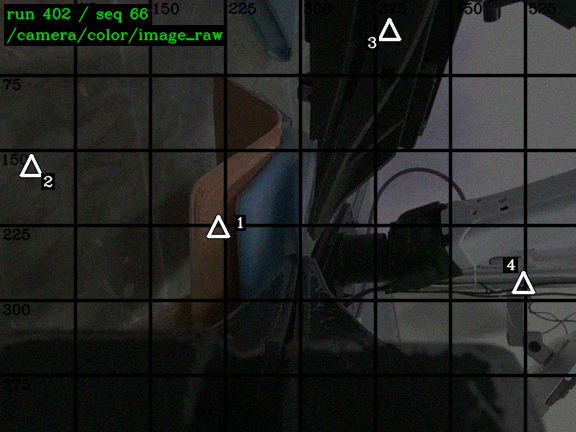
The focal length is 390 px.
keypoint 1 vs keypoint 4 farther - keypoint 4
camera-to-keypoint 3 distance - 16 cm
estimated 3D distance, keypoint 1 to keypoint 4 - 80 cm
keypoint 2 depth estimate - 16 cm
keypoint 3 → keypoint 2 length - 15 cm
